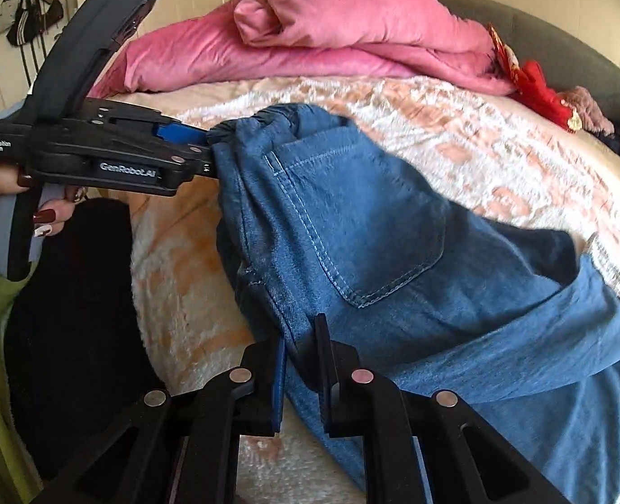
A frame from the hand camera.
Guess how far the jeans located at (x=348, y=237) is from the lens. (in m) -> 0.151 metres
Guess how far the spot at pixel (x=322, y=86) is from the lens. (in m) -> 0.395 metres
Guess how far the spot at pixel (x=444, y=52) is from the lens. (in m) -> 0.558 metres
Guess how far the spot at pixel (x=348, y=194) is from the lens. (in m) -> 0.162 metres
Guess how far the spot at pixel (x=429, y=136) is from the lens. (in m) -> 0.303 metres
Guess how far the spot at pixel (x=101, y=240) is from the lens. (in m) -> 0.214 metres
